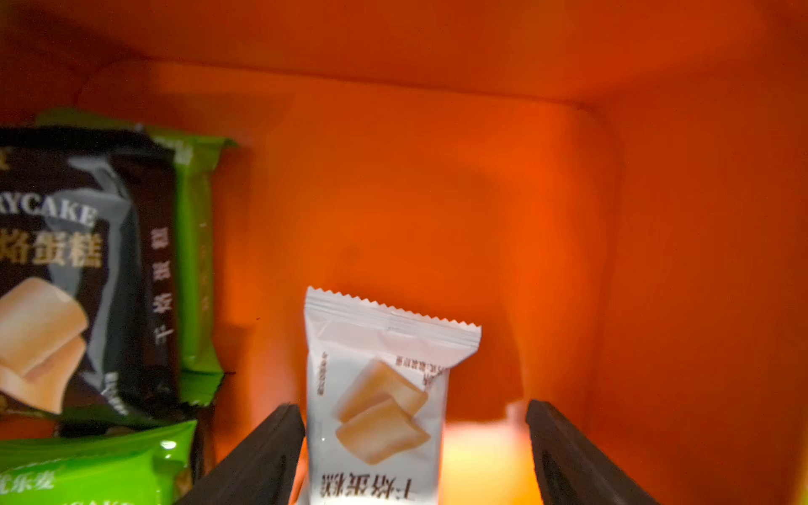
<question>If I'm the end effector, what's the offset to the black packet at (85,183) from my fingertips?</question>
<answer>left 72 millimetres / up 73 millimetres / forward 1 millimetre</answer>
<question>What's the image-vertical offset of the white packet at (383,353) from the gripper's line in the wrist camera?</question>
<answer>up 25 millimetres</answer>
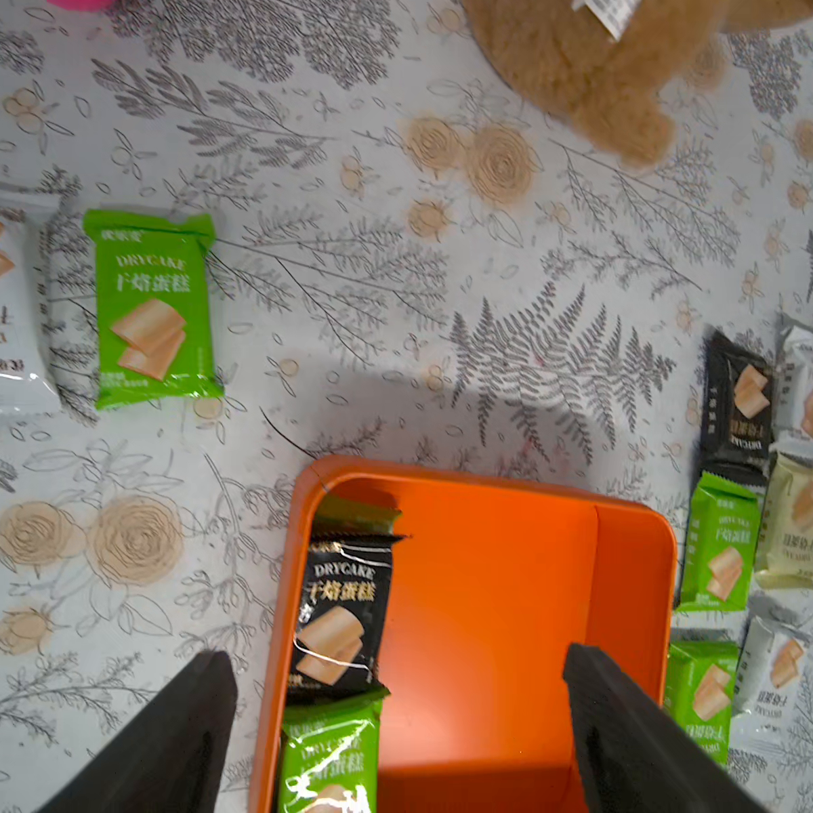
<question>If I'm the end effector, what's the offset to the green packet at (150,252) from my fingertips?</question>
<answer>left 107 millimetres / up 54 millimetres / forward 149 millimetres</answer>
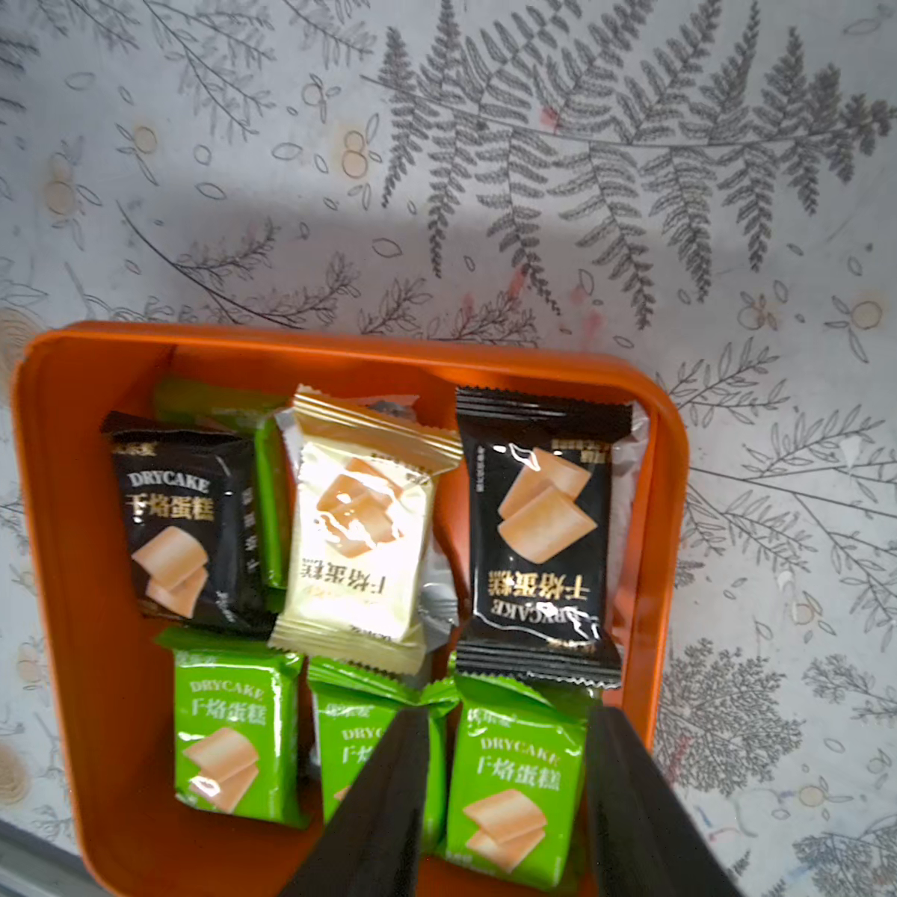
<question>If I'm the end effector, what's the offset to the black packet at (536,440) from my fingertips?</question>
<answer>right 8 millimetres / up 24 millimetres / forward 70 millimetres</answer>
